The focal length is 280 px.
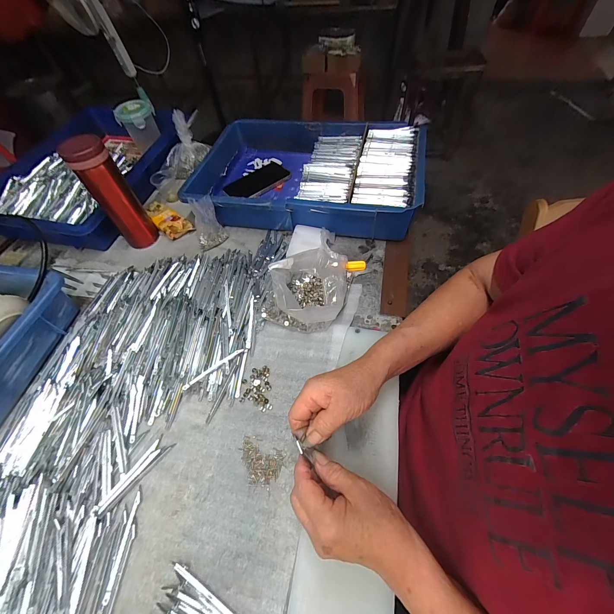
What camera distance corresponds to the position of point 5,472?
0.32 metres

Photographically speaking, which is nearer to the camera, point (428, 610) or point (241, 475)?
point (428, 610)

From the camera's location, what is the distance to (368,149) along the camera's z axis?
533 mm

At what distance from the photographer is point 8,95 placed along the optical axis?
1.42 meters

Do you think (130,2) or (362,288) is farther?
(130,2)

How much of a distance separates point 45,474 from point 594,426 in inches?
19.27

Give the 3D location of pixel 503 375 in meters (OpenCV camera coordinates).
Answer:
(0.153, 0.053, 0.221)

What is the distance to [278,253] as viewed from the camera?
1.637 ft

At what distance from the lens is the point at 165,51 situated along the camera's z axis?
1.49m

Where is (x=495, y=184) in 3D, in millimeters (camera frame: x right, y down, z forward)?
(926, -602, 1390)

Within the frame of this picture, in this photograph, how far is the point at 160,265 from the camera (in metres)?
0.48

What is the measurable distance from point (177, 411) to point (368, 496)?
10.16 inches

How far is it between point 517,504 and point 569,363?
0.320 feet

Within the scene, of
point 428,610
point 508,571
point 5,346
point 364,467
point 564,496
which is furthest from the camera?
point 5,346

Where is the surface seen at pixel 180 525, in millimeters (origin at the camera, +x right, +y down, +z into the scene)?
(-136, 235, 305)

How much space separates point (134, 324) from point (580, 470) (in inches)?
18.45

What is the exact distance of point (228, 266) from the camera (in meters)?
0.47

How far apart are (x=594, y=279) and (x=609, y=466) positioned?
10.7 centimetres

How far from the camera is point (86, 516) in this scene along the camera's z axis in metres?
0.31

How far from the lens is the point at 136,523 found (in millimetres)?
307

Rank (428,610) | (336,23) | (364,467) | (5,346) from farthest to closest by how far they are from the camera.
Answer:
1. (336,23)
2. (5,346)
3. (364,467)
4. (428,610)

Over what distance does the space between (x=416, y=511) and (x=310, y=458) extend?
129 mm

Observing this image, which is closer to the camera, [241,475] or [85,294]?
[241,475]
